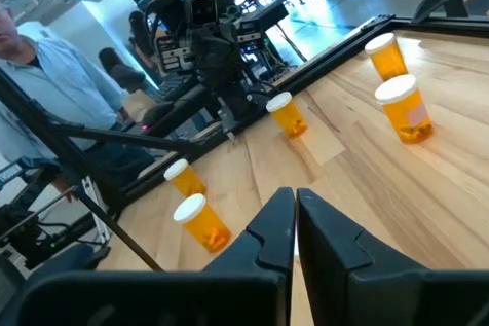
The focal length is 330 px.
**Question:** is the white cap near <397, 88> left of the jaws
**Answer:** No.

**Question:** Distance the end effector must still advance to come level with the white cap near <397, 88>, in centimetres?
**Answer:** 25.8

